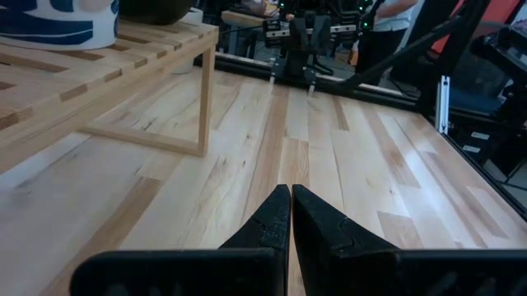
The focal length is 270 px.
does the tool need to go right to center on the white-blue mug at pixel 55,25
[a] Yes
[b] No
b
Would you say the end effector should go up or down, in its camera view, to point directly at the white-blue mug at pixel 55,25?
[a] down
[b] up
b
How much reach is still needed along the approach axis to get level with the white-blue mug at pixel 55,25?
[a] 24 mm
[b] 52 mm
b
